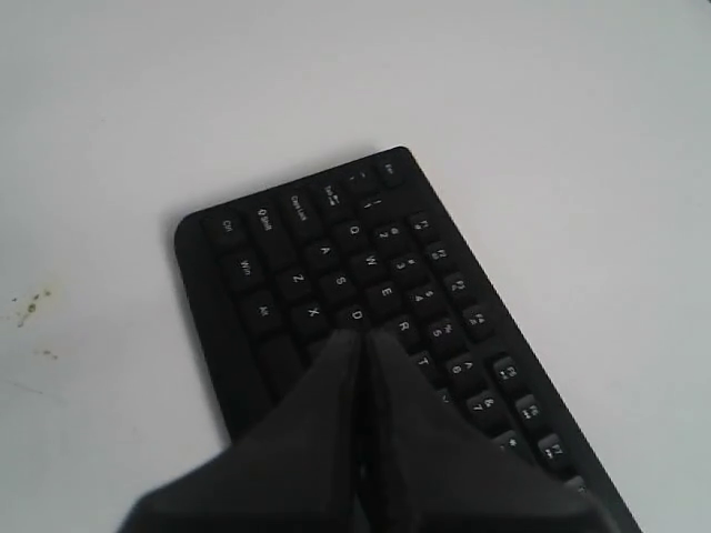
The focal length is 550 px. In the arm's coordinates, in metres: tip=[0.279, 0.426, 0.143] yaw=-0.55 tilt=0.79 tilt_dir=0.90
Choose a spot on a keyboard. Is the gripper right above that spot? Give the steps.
Keyboard: at (279, 255)
Going straight down, the gripper lands at: (310, 448)
Offset right in the image ~ -0.021 m
Offset up in the image ~ 0.088 m
Image right, in the arm's axes = (cos(yaw), sin(yaw)) = (cos(-0.55), sin(-0.55)) = (0.853, -0.523)
Image up, in the arm's axes = (-sin(yaw), cos(yaw)) = (0.523, 0.853)
Move = offset right * image right + offset up * image up = -0.021 * (0.853, -0.523) + 0.088 * (0.523, 0.853) = (0.028, 0.086) m
Goal = tip + move = (0.279, 0.426) + (0.028, 0.086) = (0.307, 0.512) m
Length of the move = sqrt(0.028**2 + 0.086**2) = 0.090 m
Lined up (within 0.02 m)? 0.090 >= 0.02, so no
